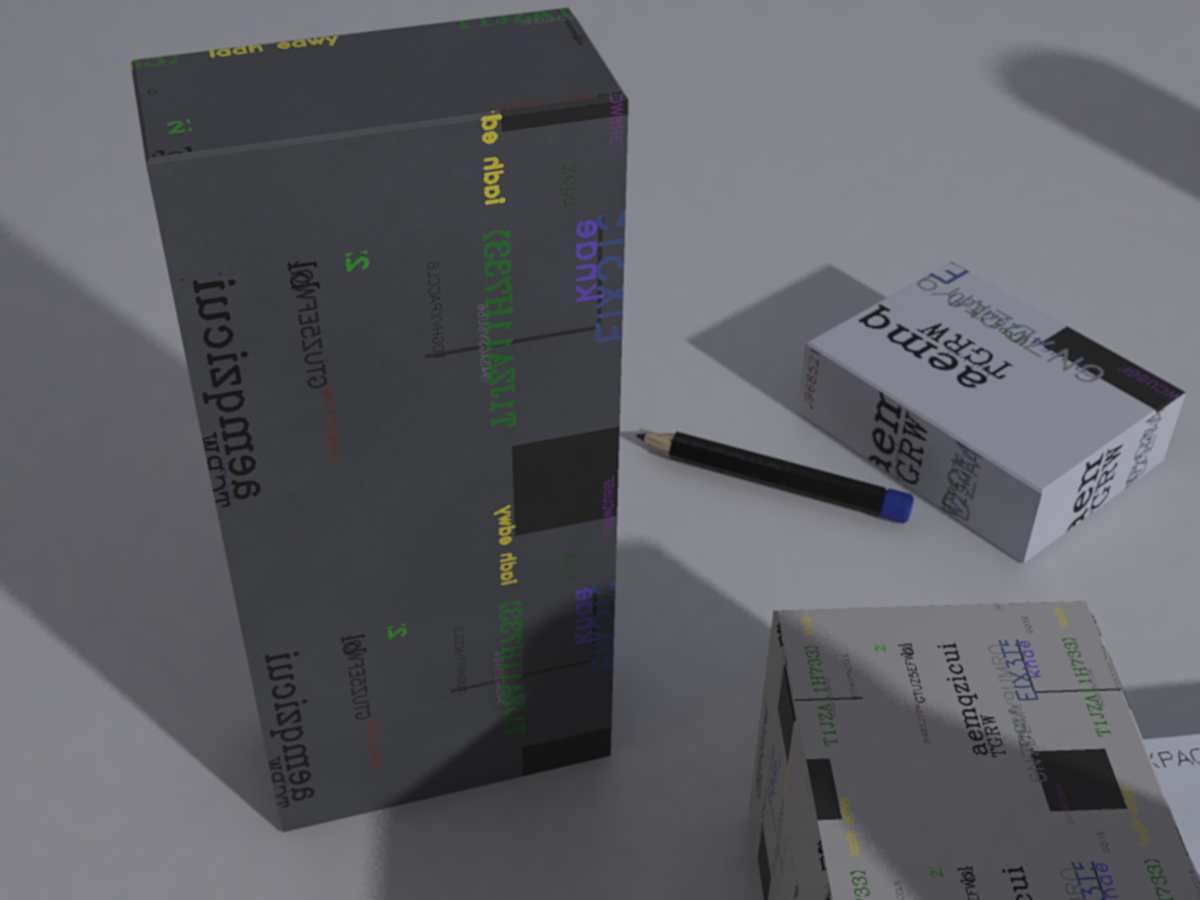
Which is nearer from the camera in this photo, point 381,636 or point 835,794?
point 835,794

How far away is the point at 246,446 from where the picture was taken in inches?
11.66

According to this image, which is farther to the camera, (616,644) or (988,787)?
(616,644)

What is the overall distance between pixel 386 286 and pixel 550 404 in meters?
0.046

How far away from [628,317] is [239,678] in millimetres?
193

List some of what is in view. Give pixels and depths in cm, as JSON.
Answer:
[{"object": "box", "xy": [988, 407], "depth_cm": 45.5}]

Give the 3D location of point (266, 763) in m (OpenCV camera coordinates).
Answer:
(-0.083, 0.078, 0.390)

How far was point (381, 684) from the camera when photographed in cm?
35.0

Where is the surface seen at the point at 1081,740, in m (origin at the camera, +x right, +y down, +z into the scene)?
(0.094, 0.057, 0.306)

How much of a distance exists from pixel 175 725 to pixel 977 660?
8.02 inches

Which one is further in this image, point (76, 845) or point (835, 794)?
point (76, 845)

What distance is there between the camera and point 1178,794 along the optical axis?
35.2cm

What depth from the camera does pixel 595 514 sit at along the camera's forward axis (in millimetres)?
335

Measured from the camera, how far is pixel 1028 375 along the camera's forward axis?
1.530ft

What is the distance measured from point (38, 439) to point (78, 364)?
0.038m

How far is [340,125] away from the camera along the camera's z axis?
262mm

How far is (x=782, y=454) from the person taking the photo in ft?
1.578

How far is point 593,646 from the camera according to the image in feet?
1.191
